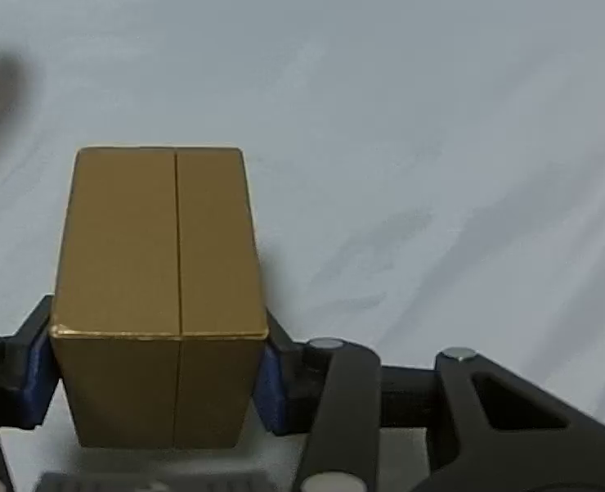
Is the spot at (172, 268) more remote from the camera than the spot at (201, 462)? no
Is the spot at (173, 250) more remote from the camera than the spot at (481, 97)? no
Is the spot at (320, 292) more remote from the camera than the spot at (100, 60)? no
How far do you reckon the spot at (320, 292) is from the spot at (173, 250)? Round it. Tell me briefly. Somewhere around 0.11 meters.
